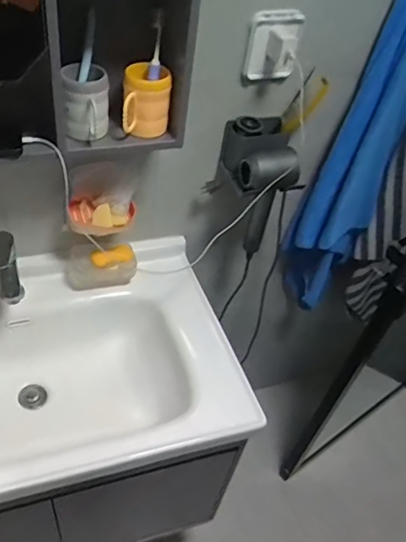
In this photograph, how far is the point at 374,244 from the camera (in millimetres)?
1330

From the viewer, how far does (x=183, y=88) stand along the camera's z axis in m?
0.828

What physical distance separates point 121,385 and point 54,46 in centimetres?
67.7

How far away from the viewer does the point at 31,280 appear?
1.059 metres

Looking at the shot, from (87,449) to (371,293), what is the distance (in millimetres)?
894

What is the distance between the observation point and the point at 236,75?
98.8cm

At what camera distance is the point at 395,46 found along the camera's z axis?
1003mm

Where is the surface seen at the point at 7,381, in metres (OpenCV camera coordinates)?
(-0.426, 0.241, 1.032)

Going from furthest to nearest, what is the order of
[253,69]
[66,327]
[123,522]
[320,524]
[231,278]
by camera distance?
[320,524] > [123,522] > [231,278] > [66,327] > [253,69]

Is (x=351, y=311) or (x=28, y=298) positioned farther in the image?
(x=351, y=311)

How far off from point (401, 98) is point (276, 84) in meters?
0.257

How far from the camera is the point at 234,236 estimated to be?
1.161 metres

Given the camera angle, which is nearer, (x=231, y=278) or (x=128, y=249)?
(x=128, y=249)

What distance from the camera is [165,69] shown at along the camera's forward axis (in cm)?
84.5

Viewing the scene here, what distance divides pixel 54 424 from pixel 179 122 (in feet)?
2.217

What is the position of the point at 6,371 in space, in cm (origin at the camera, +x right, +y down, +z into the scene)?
(-43.0, 22.0, 103.7)

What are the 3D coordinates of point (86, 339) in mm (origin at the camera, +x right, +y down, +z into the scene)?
(-263, 156, 1086)

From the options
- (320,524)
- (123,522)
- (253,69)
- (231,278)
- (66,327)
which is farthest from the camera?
(320,524)

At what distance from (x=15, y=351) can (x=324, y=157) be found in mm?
808

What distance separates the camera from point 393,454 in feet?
5.845

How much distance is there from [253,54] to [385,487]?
1.495m

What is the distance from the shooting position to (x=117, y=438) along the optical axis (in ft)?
3.305

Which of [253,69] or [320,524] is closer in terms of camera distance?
[253,69]
